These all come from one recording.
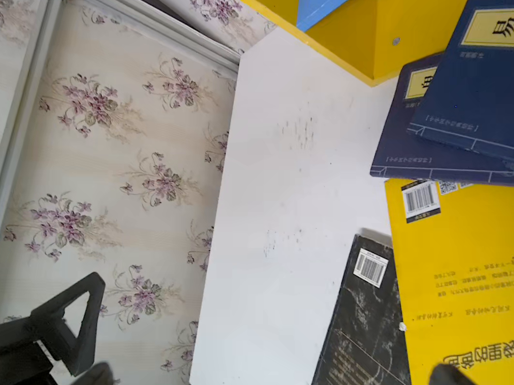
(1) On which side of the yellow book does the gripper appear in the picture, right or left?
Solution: Left
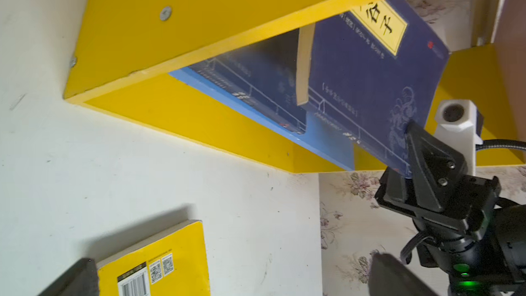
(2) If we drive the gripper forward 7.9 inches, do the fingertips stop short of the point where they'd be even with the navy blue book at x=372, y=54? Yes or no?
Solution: No
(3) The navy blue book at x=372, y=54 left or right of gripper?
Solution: Right
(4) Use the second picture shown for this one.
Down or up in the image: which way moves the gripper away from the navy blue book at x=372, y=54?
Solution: Down
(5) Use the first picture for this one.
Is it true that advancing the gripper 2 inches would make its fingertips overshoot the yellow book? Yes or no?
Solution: No
